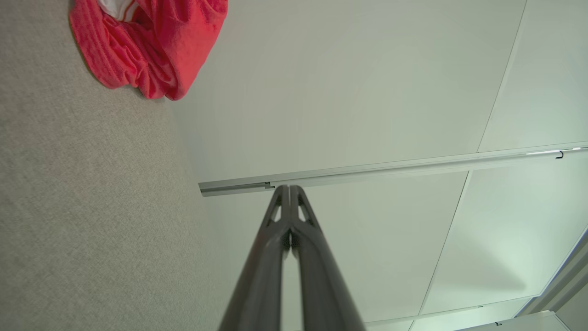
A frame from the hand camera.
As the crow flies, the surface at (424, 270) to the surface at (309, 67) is 1.133 m.
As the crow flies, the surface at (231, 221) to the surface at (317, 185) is 0.365 m.
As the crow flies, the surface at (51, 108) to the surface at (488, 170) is 1.180 m.
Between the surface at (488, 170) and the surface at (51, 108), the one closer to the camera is the surface at (51, 108).
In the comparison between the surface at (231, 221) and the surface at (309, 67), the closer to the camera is the surface at (309, 67).
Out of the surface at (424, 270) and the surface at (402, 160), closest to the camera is the surface at (402, 160).
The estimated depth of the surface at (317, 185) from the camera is 0.836 m.
